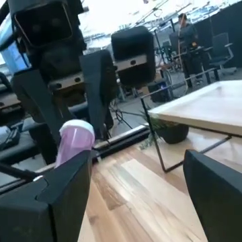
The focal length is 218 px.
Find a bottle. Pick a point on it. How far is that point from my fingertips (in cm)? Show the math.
Where the fingertips would meet: pixel (139, 159), depth ≈ 10.9 cm
Bottle: pixel (74, 142), depth ≈ 15.6 cm
Ahead = object depth − fingertip depth = 15.6 − 10.9 = 4.7 cm
Right of the fingertips ≈ -4.2 cm
Down from the fingertips ≈ -0.4 cm
Straight-line distance = √(ahead² + right² + down²) = √(4.7² + (-4.2)² + (-0.4)²) = 6.3 cm
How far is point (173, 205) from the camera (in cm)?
37.9
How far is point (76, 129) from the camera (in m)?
0.157
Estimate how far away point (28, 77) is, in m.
0.195
